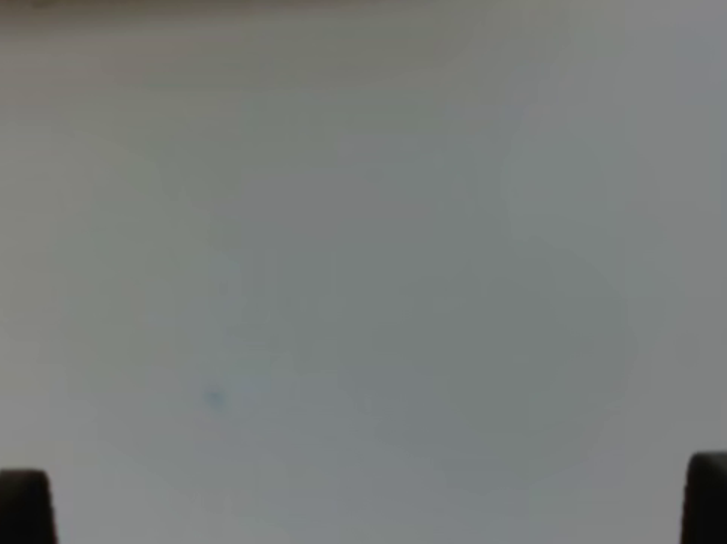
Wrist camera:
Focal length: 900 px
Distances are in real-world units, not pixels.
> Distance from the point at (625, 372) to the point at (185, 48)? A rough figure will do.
22 cm
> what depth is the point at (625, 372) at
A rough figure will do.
36 cm
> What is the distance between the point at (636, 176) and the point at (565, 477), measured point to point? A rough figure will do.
12 cm
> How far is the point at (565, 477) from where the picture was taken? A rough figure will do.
35 cm
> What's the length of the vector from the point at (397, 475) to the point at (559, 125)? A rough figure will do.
15 cm
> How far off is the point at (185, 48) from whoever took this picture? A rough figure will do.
38 cm
